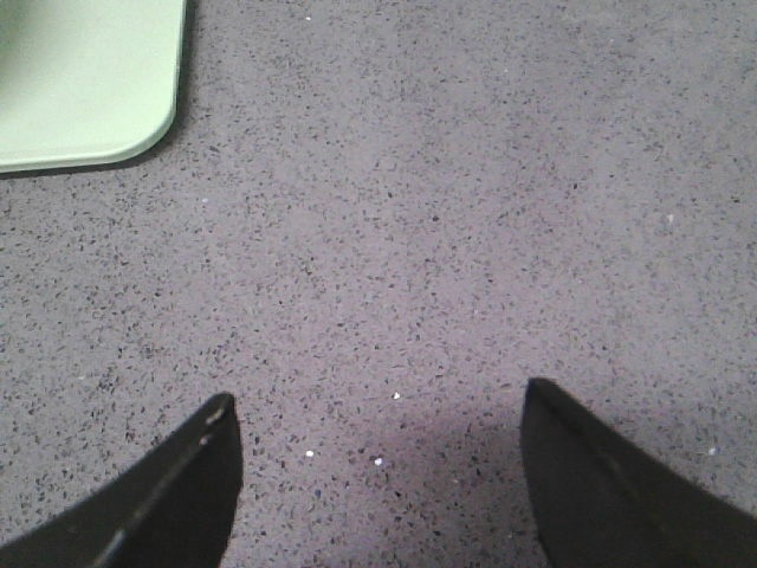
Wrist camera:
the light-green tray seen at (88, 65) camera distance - 34 centimeters.
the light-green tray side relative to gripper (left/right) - Left.
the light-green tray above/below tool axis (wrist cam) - Up: 6 centimeters.
